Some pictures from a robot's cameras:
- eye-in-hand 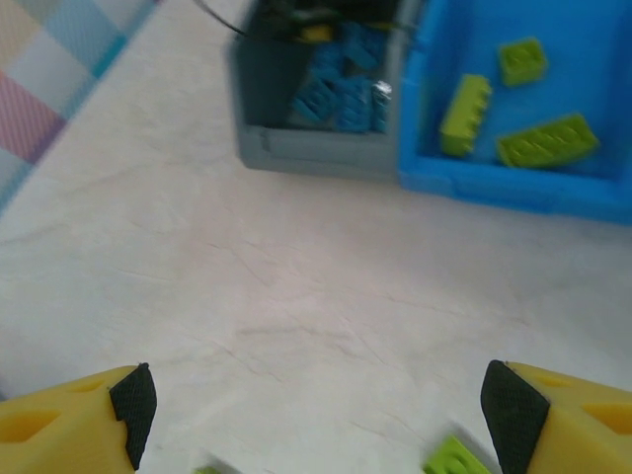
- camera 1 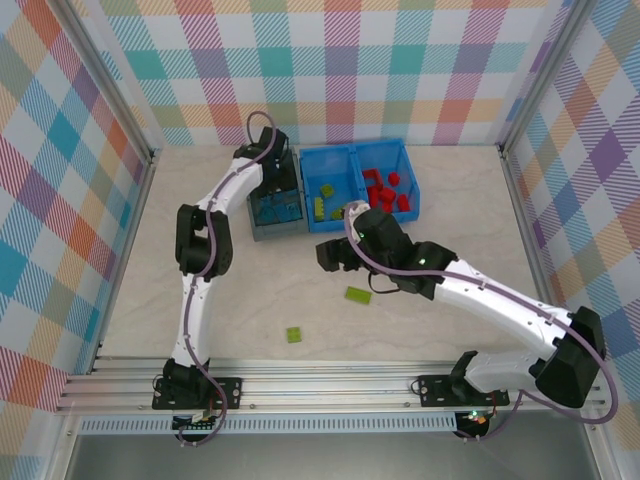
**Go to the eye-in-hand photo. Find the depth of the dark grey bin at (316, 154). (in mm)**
I'd estimate 330 mm.

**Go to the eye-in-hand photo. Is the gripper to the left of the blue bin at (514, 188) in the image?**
Yes.

